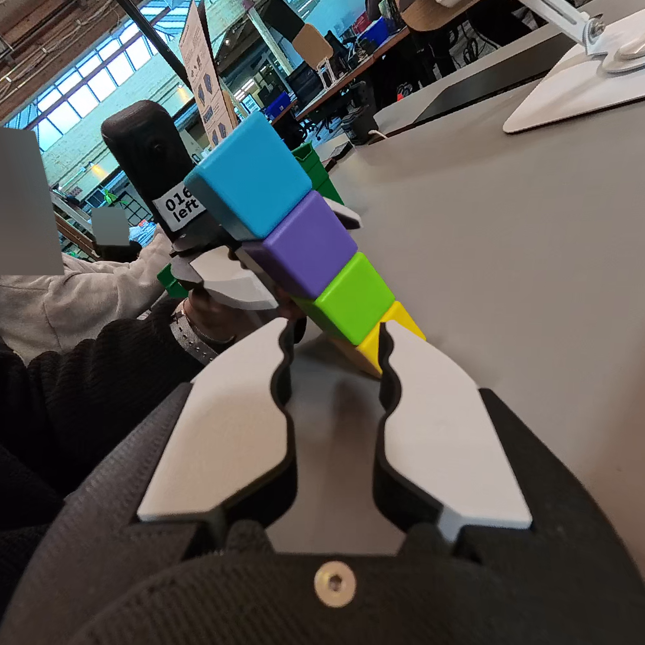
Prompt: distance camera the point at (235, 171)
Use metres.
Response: 0.164m

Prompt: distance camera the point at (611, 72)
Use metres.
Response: 0.309m

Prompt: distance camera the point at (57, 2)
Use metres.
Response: 4.836m

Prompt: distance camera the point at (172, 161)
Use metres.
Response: 0.263m

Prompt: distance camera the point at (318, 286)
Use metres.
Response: 0.191m

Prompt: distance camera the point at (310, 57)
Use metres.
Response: 2.611m

